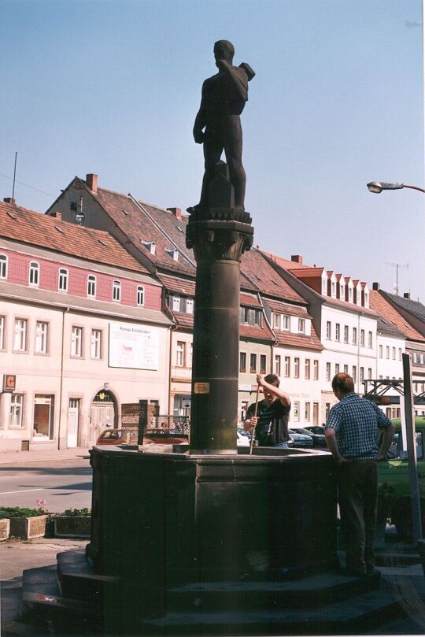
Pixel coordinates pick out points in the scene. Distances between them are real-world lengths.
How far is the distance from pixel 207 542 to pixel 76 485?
50.7 feet

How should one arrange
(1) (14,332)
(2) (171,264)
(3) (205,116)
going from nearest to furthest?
(3) (205,116) < (1) (14,332) < (2) (171,264)

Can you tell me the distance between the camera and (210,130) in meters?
9.12

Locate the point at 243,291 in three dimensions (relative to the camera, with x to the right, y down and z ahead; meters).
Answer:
(1.71, -1.48, 55.38)

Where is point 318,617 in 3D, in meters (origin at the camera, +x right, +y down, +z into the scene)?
(0.74, 2.10, 7.06)

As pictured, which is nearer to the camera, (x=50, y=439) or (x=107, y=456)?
(x=107, y=456)

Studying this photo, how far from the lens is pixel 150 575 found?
752 centimetres

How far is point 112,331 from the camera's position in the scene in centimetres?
4422

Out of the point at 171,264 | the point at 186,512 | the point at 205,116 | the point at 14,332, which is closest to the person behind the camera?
the point at 186,512

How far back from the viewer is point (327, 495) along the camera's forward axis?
815 cm

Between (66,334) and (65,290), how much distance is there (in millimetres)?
1798

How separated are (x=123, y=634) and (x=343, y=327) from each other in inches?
2317

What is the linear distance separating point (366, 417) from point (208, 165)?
2753 mm

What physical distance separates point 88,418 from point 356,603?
113ft

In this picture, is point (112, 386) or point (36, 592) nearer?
point (36, 592)

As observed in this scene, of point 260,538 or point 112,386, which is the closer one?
point 260,538

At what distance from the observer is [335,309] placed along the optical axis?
66625mm

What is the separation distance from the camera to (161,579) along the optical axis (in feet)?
24.4

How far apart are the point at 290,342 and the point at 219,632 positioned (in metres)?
54.3

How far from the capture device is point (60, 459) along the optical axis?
113 feet

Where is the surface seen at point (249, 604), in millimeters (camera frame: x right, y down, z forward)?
(267, 2038, 7164)

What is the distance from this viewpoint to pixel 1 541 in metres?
12.6

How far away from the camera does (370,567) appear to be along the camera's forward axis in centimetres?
799
